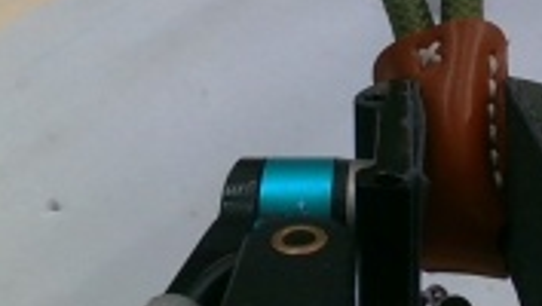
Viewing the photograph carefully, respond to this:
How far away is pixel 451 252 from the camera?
0.092 meters

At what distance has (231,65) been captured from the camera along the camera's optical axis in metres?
0.345

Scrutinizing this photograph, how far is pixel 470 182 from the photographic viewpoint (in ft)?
0.288

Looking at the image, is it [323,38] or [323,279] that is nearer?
[323,279]

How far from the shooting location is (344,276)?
6.6cm

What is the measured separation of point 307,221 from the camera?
7.4 cm

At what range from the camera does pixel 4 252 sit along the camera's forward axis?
30.7cm

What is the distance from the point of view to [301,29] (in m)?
0.356

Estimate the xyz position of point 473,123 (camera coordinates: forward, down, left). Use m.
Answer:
(0.085, -0.004, -0.027)

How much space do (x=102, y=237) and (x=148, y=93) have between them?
0.073 m

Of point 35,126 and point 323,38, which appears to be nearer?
point 35,126

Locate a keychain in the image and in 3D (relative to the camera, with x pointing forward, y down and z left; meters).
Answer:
(466, 151), at (0.086, 0.000, -0.026)

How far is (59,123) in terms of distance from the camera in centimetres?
33.1

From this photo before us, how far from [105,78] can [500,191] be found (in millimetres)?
279

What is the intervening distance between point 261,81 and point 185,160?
5.6cm

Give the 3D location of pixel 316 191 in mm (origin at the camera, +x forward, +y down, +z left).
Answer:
(85, 5, -6)

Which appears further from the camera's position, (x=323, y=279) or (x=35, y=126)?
(x=35, y=126)

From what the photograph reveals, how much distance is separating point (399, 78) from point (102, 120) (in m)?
0.261
